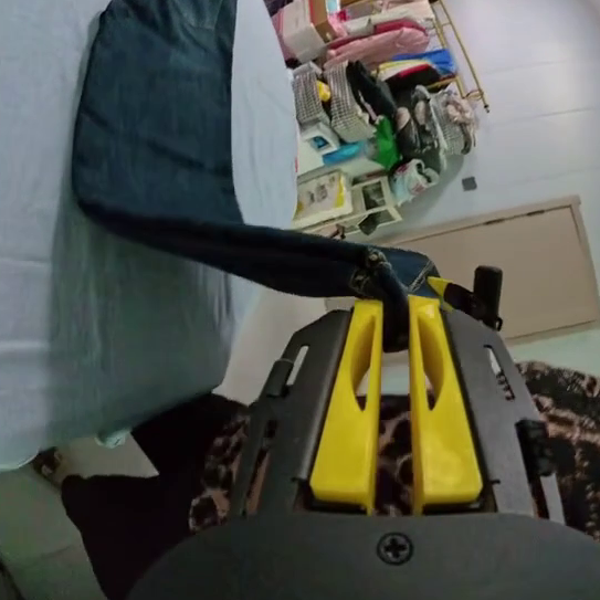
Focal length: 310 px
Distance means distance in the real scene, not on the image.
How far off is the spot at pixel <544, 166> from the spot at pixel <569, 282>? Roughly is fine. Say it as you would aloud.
One hundred three centimetres

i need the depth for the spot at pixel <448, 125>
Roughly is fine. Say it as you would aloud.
One hundred eighty-nine centimetres

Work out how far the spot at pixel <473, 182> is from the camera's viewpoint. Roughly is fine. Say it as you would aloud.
Two hundred twenty-two centimetres

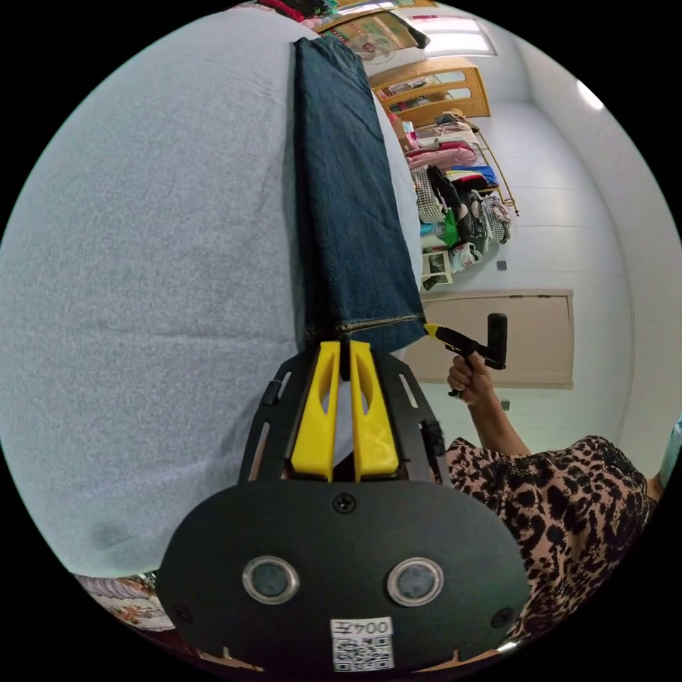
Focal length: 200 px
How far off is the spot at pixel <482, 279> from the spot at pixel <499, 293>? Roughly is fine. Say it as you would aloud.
Thirty-two centimetres

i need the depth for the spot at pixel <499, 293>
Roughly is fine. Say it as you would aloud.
Two hundred twenty-two centimetres

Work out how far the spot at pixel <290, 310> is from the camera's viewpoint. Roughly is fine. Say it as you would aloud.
Twenty-two centimetres

